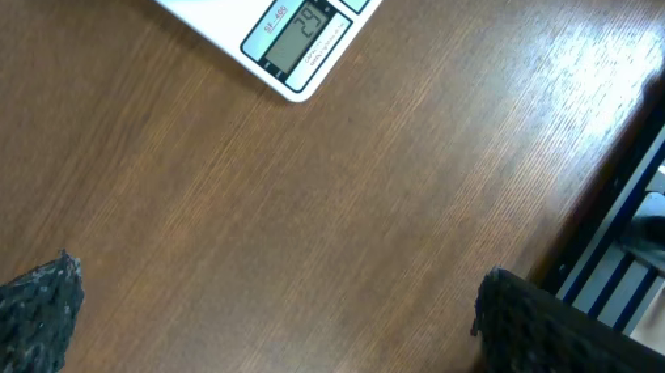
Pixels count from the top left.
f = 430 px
Operator: Locate a scale and estimate the distance from the camera (centimeters).
Robot: (x=318, y=15), 31.1 cm
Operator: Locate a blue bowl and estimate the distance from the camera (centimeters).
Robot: Not visible.
